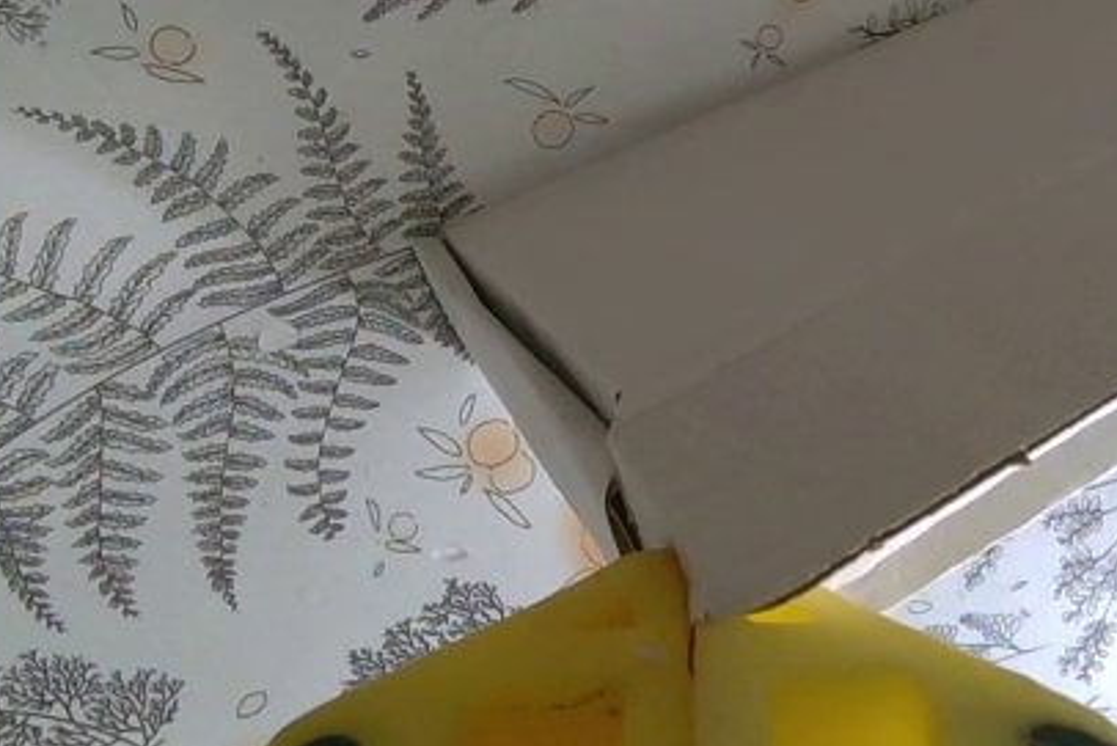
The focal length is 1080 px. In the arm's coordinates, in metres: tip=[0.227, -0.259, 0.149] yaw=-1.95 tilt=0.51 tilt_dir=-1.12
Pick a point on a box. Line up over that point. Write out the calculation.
Box: pixel (821, 334)
Going straight down, the gripper lands at: (628, 535)
Gap right in the picture ≈ 0.023 m
Gap up in the picture ≈ 0.019 m
Picture right, in the arm's axes = (cos(yaw), sin(yaw)) = (cos(-1.95), sin(-1.95)) = (-0.370, -0.929)
Picture up, in the arm's axes = (-sin(yaw), cos(yaw)) = (0.929, -0.370)
Move = gap right * picture right + gap up * picture up = 0.023 * (-0.370, -0.929) + 0.019 * (0.929, -0.370) = (0.009, -0.028) m
Target = tip + move = (0.227, -0.259) + (0.009, -0.028) = (0.236, -0.287) m
Length of the move = sqrt(0.009^2 + (-0.028)^2) = 0.029 m
Lined up before the move (within 0.02 m)? 0.029 >= 0.02, so no
